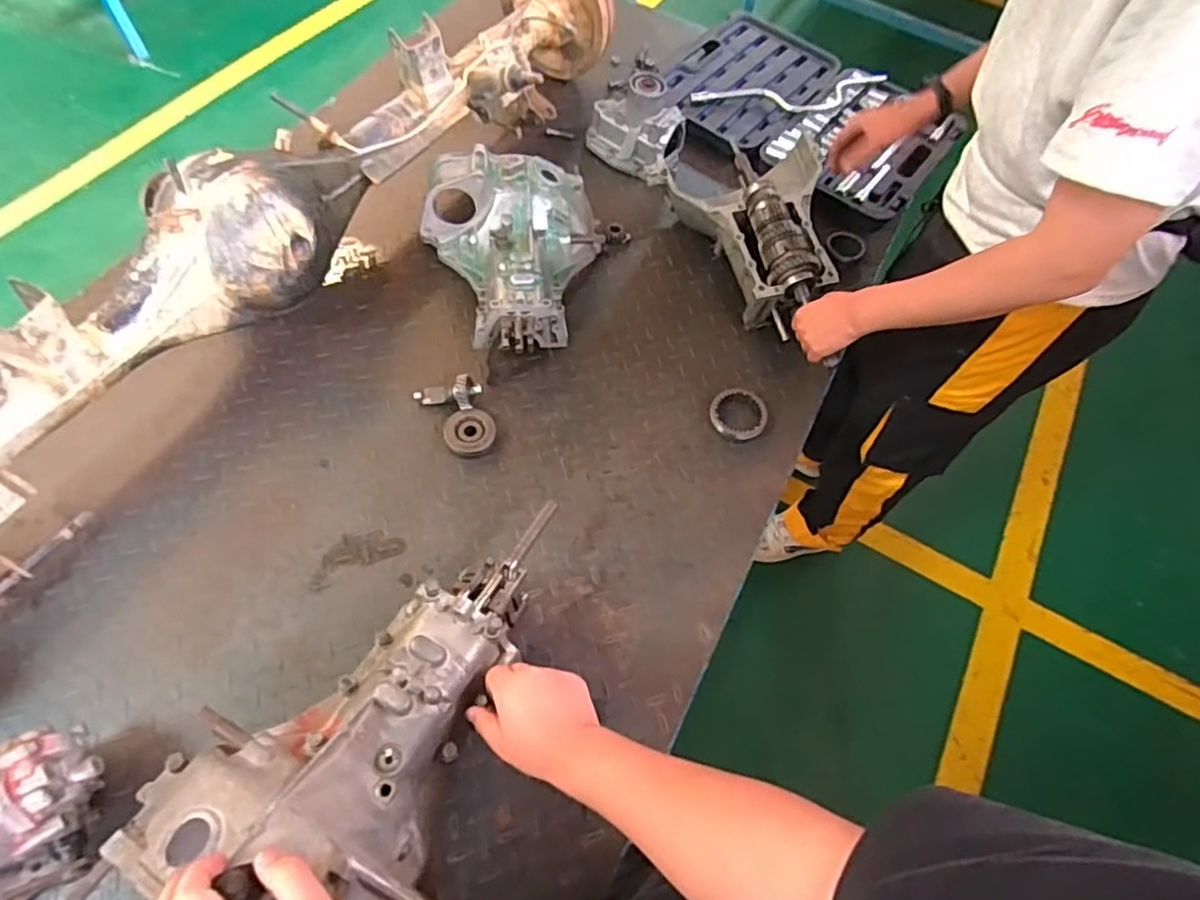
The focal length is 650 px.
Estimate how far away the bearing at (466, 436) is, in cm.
92.6
